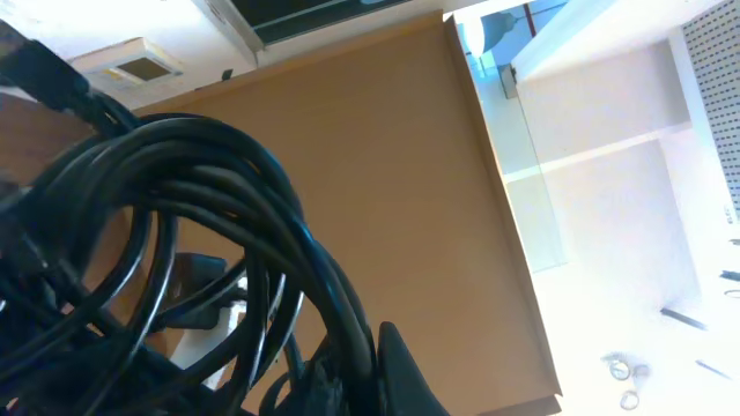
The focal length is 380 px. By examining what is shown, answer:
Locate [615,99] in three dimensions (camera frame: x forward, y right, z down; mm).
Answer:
(1829, 1204, -535)

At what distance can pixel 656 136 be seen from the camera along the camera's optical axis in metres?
1.83

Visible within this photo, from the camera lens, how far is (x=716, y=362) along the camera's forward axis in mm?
1912

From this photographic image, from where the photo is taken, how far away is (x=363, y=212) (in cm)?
80.4

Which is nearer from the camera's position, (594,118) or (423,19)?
(423,19)

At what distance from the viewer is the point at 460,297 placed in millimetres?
791

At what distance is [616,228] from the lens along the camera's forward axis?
6.303 feet

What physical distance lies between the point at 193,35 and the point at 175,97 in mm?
259

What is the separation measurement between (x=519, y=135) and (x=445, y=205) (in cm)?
125.1

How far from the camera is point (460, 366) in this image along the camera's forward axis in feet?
2.59

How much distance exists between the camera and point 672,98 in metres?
1.82

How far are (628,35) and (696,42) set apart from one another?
0.921ft

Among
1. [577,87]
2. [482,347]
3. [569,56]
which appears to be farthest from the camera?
[577,87]

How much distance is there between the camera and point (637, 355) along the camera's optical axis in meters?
1.98

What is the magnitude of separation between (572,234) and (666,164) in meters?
0.58

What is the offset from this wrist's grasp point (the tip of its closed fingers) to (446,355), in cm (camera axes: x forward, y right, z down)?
(69.7, 16.2, 27.7)

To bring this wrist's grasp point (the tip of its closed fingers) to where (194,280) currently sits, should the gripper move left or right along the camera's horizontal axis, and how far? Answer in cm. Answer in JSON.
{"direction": "left", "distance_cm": 9.9}

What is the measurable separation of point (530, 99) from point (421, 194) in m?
1.35

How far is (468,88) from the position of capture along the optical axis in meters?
0.78

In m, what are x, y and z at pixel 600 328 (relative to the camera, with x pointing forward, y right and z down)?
(1.969, 1.216, 0.636)

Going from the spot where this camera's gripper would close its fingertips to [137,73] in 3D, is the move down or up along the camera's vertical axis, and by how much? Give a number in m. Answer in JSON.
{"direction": "up", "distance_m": 0.267}

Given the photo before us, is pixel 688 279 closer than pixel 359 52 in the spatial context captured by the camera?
No

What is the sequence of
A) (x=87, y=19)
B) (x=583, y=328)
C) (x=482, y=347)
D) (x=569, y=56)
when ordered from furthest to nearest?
(x=583, y=328)
(x=569, y=56)
(x=482, y=347)
(x=87, y=19)

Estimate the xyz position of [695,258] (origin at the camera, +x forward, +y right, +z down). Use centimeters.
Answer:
(192.3, 168.2, 25.7)

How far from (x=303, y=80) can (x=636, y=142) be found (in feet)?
6.07

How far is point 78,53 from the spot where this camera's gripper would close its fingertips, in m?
0.70

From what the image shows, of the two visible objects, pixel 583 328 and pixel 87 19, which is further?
pixel 583 328
